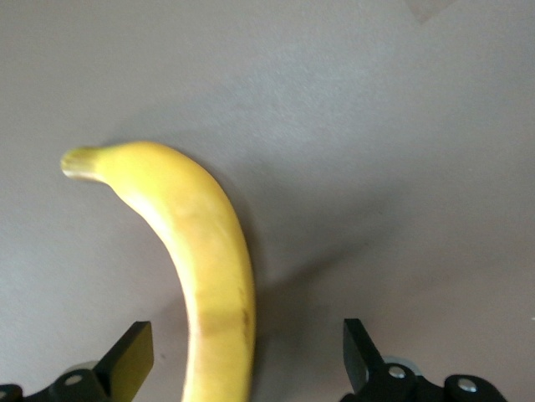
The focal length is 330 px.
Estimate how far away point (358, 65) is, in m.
0.169
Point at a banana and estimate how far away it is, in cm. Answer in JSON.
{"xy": [182, 203], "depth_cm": 15.5}
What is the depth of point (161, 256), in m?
0.188
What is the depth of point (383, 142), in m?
0.173
